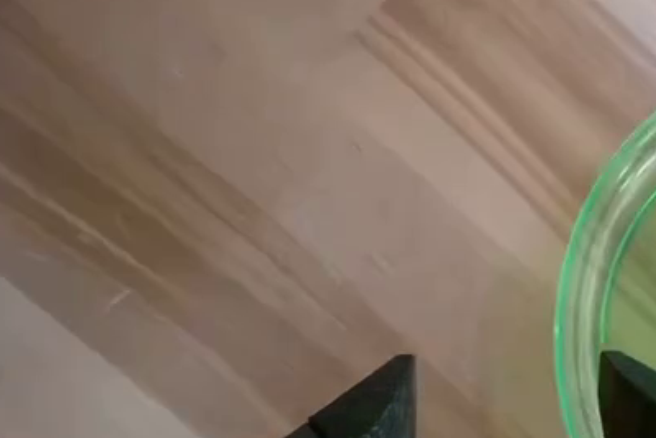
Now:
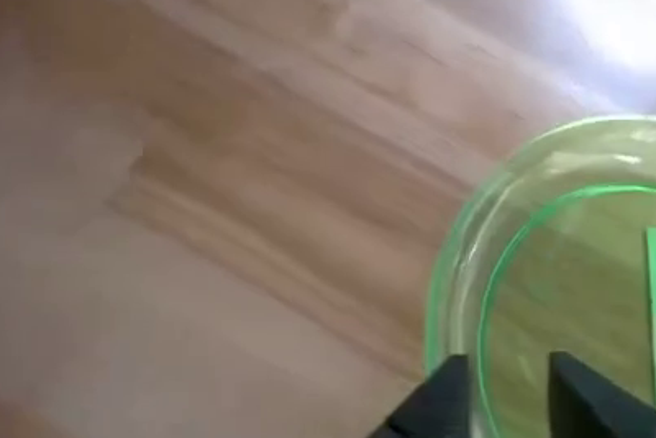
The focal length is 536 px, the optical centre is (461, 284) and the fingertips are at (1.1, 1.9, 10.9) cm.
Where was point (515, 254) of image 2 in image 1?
out of view
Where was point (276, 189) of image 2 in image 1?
[507, 53]
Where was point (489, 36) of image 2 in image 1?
out of view
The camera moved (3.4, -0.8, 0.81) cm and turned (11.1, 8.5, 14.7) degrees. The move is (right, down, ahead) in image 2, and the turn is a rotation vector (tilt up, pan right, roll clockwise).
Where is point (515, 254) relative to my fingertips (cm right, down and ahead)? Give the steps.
Same point in image 1: out of view, so can't triangulate
Depth by eye ≈ 17.1 cm
Right of the camera = (x - centre x) · depth / focal length = (515 - 461) · 17.1 / 536 = 1.7 cm
Down from the camera = (y - centre y) · depth / focal length = (254 - 284) · 17.1 / 536 = -1.0 cm
From the fingertips = (right, down, depth) - fingertips = (1.7, -1.0, 17.1) - (1.1, 1.9, 10.9) = (0.6, -2.9, 6.2) cm
Would the fingertips close on that exact spot? no
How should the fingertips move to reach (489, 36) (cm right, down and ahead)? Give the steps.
Same point in image 1: out of view, so can't triangulate
Depth by eye ≈ 19.6 cm
Right of the camera = (x - centre x) · depth / focal length = (489 - 461) · 19.6 / 536 = 1.0 cm
Down from the camera = (y - centre y) · depth / focal length = (36 - 284) · 19.6 / 536 = -9.1 cm
From the fingertips = (right, down, depth) - fingertips = (1.0, -9.1, 19.6) - (1.1, 1.9, 10.9) = (-0.1, -11.0, 8.7) cm
Would the fingertips close on that exact spot? no
